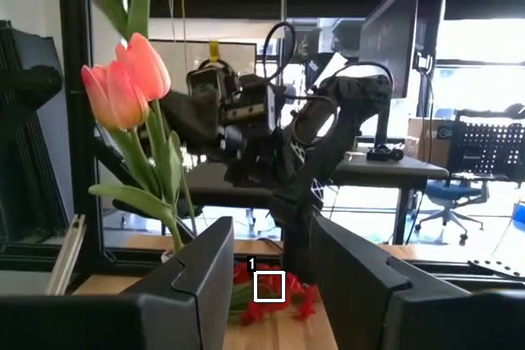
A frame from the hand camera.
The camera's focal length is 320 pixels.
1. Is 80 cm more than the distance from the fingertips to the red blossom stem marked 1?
yep
